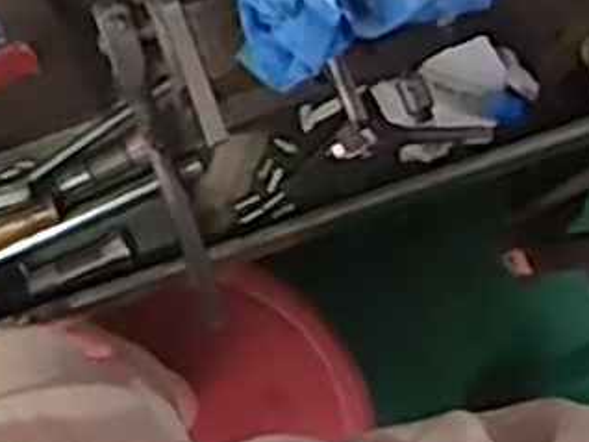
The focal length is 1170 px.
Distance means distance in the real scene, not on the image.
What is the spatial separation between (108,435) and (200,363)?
16.93 inches

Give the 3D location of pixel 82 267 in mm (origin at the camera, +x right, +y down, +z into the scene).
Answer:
(-115, 25, 634)

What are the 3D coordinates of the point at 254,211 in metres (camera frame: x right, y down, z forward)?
(-0.022, -0.005, 0.659)

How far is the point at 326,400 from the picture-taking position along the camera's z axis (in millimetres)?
947

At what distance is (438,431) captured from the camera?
0.511 metres

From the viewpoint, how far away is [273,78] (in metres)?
0.447

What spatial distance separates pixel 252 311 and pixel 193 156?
1.063ft

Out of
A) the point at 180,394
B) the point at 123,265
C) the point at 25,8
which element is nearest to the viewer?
the point at 25,8

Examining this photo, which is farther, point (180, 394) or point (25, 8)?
point (180, 394)

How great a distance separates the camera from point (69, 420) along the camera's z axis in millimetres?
510

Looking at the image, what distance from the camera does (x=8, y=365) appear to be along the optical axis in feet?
1.747

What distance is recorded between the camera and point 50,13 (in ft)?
1.658

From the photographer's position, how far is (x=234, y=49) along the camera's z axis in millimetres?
458

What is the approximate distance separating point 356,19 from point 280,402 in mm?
549

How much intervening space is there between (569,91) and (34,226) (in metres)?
0.306

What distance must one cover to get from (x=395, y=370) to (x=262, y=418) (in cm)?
40.7

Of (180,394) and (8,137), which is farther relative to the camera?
(180,394)

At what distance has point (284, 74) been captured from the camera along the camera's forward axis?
442mm

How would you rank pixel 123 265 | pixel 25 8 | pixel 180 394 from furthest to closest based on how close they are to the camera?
1. pixel 180 394
2. pixel 123 265
3. pixel 25 8

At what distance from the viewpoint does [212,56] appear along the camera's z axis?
0.460 metres

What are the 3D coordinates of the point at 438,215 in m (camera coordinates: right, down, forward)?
(0.151, -0.007, 1.264)

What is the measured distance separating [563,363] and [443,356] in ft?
0.411

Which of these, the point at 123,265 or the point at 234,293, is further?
the point at 234,293
